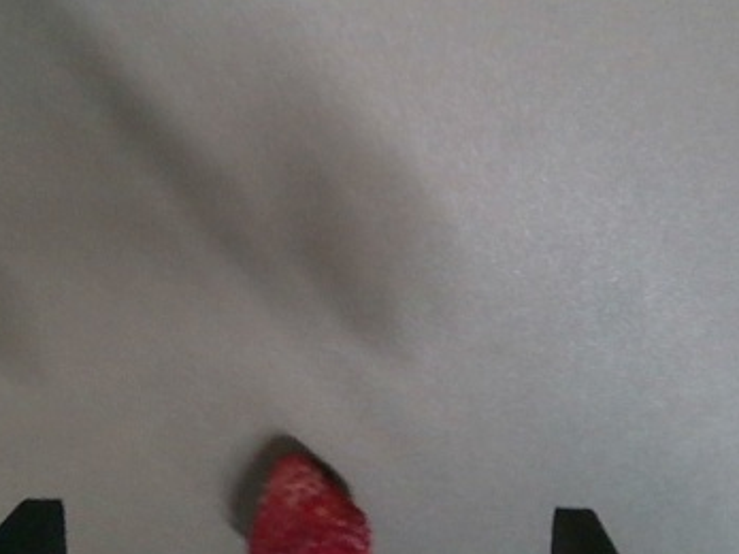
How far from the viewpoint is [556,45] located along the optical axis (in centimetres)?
18.4

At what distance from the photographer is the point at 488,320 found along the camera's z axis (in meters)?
0.203

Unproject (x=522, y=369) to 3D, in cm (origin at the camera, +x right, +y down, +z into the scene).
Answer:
(3.8, 2.3, 20.8)

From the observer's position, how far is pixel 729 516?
22.9cm

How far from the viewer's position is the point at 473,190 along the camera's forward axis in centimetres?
19.3

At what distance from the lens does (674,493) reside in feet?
0.737

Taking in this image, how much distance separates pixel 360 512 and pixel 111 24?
0.427ft

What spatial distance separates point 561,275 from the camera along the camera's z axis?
202 mm

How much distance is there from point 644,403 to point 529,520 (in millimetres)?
44

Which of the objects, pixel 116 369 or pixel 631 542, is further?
pixel 631 542

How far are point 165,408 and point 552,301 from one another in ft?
0.323

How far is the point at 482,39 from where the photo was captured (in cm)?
18.2

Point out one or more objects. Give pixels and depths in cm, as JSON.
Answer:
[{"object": "lone strawberry", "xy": [309, 531], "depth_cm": 19.5}]

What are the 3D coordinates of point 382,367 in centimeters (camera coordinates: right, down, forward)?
(0.3, 2.2, 20.5)

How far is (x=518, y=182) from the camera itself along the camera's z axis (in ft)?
0.634

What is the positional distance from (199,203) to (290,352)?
0.042 metres

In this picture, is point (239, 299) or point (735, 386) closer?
point (239, 299)
